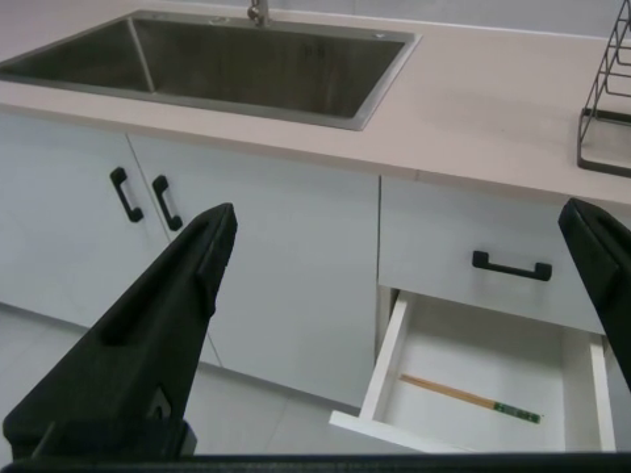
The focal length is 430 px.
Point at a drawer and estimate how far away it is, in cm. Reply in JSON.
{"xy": [522, 361], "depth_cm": 79.1}
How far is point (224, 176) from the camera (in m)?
0.626
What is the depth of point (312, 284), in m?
0.735
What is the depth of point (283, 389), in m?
1.085
